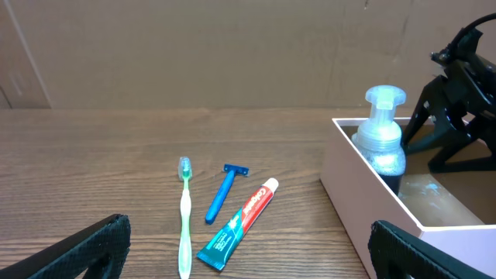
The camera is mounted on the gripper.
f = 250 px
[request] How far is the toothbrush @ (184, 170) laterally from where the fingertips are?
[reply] Left 9.3 centimetres.
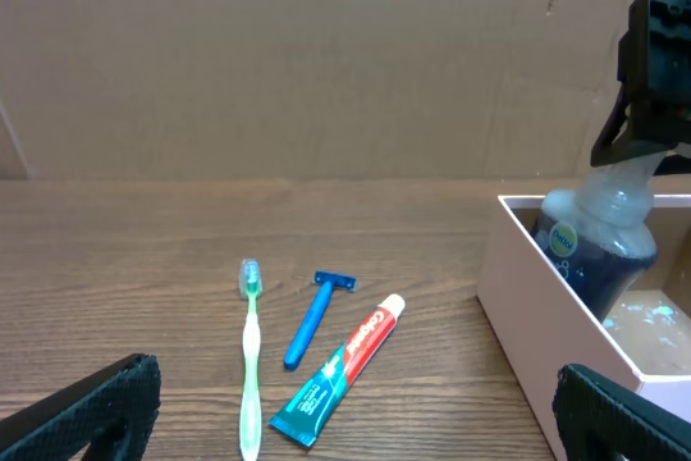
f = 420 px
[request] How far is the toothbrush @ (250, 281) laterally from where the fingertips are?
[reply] Left 9.4 centimetres.
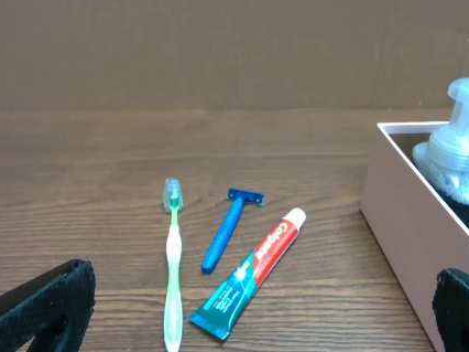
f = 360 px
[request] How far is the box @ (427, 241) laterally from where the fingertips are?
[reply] Right 12.1 centimetres.
